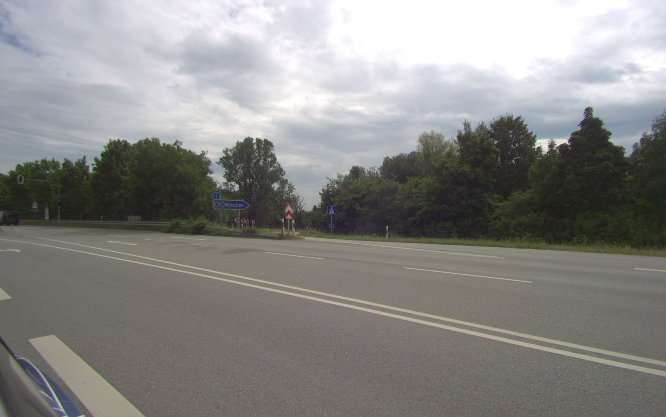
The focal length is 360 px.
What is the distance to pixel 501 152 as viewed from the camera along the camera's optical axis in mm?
33648

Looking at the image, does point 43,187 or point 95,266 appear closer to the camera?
point 95,266

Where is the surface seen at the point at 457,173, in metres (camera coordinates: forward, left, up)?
(28.99, -10.12, 2.73)

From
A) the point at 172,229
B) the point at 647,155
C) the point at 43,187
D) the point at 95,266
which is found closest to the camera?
the point at 95,266

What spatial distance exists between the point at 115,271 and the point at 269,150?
63880 millimetres

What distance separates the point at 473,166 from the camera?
30.0 m

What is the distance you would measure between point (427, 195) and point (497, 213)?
20.8ft

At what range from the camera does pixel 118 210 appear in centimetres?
3955

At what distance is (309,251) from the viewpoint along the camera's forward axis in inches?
541

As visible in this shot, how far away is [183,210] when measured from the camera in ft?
102

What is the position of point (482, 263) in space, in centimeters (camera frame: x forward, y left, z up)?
(1005, -421, -150)

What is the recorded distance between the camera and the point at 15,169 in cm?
5734

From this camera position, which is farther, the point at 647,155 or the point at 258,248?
the point at 647,155

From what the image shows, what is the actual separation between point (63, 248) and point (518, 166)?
3408 centimetres

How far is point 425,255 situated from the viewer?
39.6 ft

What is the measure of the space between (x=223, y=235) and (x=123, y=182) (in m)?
25.5

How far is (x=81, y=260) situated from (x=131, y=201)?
96.2 feet

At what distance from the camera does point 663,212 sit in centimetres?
2059

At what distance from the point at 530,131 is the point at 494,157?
7.63 meters

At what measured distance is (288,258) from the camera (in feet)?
38.2

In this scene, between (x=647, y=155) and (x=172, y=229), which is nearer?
(x=647, y=155)

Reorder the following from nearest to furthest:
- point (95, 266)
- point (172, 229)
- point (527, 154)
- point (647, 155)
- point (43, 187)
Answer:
1. point (95, 266)
2. point (647, 155)
3. point (172, 229)
4. point (527, 154)
5. point (43, 187)

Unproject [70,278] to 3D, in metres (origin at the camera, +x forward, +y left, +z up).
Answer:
(8.15, 6.04, -1.57)
